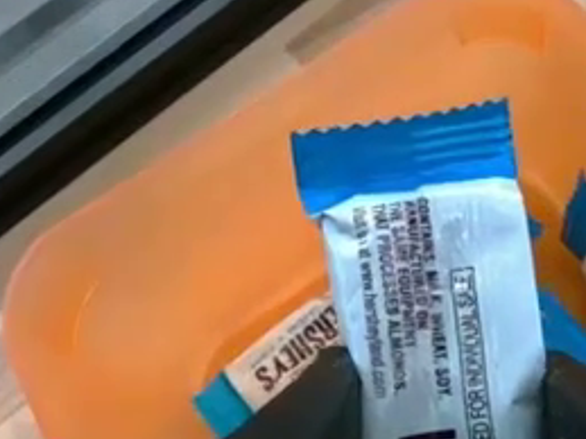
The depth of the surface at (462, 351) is 4 in.
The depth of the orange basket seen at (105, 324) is 7 in.
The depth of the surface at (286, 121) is 6 in.
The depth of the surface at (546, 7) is 6 in.
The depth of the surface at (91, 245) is 6 in.
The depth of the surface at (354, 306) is 4 in.
